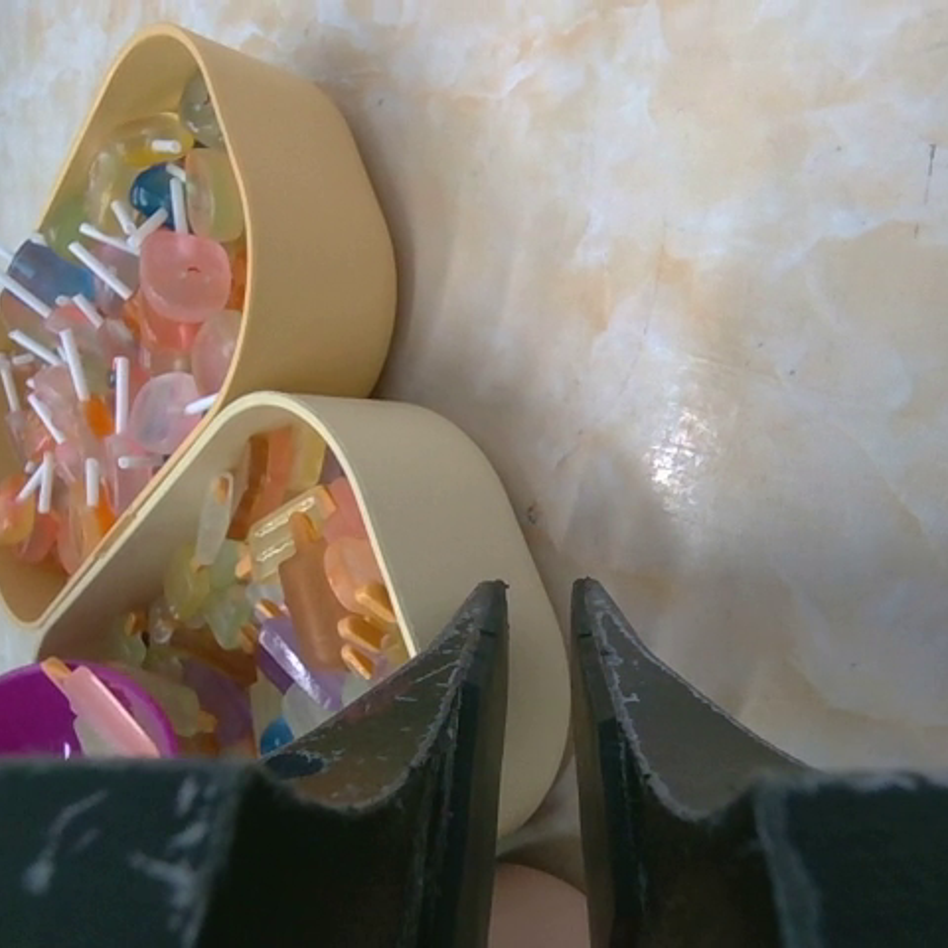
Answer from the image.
forward gap from the gripper tips along the tool axis to the purple scoop at column 4, row 719 - 9 mm.
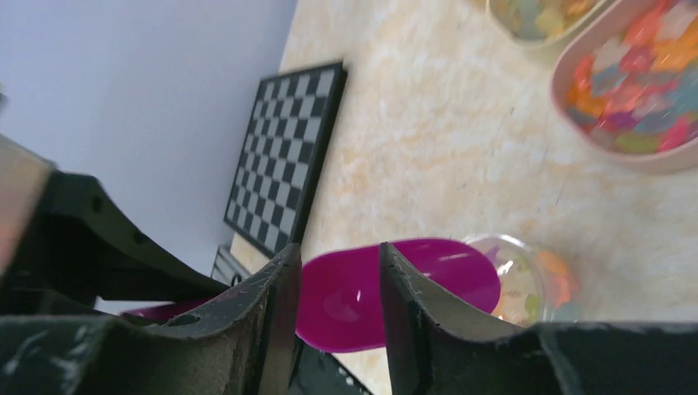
forward gap from the gripper tips along the tool axis to the pink plastic tub at column 677, row 160 - 61 mm.
